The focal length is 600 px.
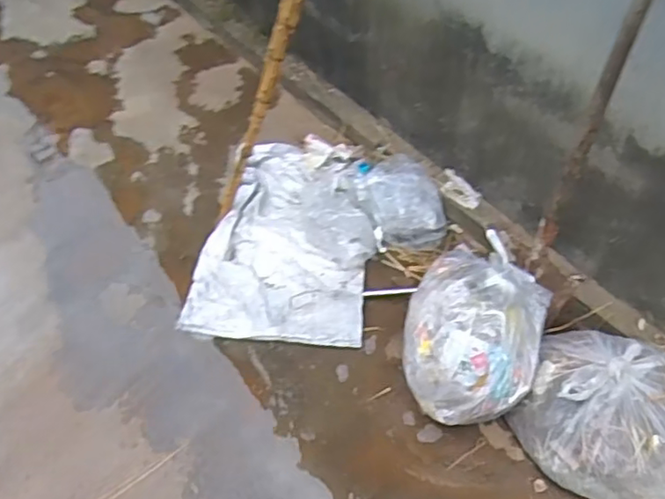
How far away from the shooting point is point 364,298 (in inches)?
67.04

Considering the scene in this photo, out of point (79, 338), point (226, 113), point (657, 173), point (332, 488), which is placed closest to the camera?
point (657, 173)

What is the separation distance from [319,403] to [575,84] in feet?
3.129

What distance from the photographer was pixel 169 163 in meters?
2.162

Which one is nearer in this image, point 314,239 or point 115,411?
point 115,411

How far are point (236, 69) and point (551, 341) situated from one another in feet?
5.791

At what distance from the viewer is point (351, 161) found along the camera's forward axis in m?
2.019

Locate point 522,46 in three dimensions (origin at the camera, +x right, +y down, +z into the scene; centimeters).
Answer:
(43.2, -46.3, 137.4)

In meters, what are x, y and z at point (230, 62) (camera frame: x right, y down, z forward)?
(-0.446, -0.818, 2.643)

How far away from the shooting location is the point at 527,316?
1.378m

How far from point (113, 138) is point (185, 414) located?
128.1cm

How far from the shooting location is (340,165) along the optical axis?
80.03 inches

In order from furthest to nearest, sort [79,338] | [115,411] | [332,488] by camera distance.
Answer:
[79,338], [115,411], [332,488]

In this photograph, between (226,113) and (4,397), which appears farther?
(226,113)

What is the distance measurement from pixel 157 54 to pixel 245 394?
6.016 ft

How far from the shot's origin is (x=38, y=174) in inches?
89.10

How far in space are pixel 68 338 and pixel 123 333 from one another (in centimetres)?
16.4

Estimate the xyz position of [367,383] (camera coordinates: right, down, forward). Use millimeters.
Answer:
(89, 340, 1535)

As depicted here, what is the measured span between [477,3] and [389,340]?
0.864 metres

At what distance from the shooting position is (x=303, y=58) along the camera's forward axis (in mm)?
2274

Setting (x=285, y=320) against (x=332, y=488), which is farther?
(x=285, y=320)

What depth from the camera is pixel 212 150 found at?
228.6 cm

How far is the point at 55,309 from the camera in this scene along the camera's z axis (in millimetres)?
1755
